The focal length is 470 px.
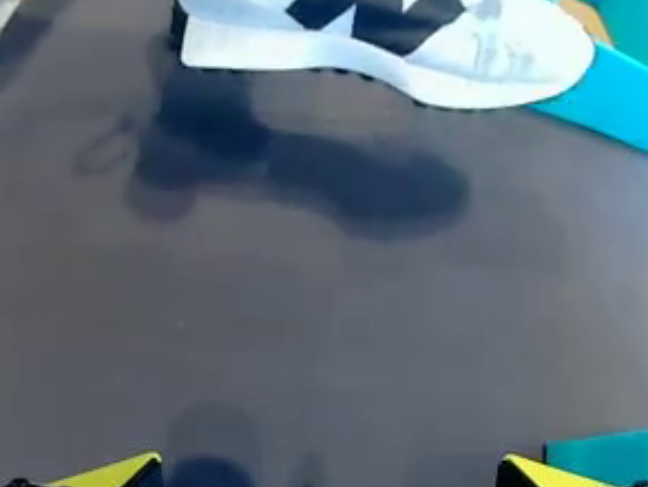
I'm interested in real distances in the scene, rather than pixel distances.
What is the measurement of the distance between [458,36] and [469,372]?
0.285m

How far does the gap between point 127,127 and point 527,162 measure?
0.440 meters

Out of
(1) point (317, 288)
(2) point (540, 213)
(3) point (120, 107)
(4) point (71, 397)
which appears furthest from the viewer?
(2) point (540, 213)

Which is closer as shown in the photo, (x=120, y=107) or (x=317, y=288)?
(x=317, y=288)

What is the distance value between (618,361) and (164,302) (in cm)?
47.3

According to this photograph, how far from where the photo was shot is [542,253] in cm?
46.4

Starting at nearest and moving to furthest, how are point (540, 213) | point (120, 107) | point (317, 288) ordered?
point (317, 288) < point (120, 107) < point (540, 213)

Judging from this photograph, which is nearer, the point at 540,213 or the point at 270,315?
the point at 270,315

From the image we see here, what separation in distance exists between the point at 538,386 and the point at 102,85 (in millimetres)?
539

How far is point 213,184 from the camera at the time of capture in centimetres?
41.4

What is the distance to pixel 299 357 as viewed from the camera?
37.0 centimetres

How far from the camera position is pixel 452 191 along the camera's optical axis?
1.532 ft

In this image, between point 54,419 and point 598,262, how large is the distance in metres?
0.578

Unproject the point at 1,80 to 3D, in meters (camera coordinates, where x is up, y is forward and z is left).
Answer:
(0.195, 0.414, 0.364)

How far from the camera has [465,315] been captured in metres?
0.416

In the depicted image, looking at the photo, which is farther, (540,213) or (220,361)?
(540,213)

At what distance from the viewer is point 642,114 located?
51.4 centimetres

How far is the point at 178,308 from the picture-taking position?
36.5 centimetres

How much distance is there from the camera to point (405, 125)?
19.24 inches

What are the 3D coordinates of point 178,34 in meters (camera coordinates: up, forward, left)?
(0.140, 0.276, 0.096)

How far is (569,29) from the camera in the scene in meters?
0.264

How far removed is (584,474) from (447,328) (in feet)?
0.609

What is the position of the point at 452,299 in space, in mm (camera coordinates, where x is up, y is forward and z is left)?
(-51, 419, -119)
